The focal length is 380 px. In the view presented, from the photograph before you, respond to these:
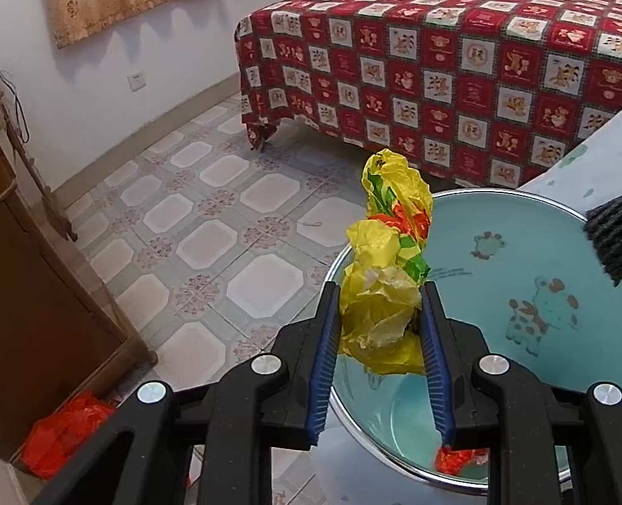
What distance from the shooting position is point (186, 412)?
7.4cm

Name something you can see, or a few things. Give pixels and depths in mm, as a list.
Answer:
- crumpled yellow plastic wrapper [381, 288]: 106 mm
- bed [489, 60]: 652 mm
- light blue basin [532, 282]: 297 mm

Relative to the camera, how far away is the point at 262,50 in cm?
116.1

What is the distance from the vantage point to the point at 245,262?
1145mm

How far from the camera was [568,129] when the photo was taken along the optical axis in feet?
2.033

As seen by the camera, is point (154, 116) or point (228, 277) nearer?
point (228, 277)

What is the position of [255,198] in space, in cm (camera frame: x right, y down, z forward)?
(-20.2, -19.0, 135.1)

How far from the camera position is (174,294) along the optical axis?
111.4 centimetres

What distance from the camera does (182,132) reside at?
1.892 metres

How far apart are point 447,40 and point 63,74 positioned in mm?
1666

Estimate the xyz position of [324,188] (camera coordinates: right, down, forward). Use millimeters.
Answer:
(44, -218, 1300)

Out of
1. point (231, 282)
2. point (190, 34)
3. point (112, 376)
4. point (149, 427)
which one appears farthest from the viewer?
point (190, 34)

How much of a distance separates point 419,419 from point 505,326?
139mm

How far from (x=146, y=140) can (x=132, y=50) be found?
0.488 metres

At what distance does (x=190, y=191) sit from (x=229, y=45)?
41.26 inches

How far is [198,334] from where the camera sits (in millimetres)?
998

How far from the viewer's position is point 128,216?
4.812ft

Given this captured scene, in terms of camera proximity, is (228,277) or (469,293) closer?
(469,293)
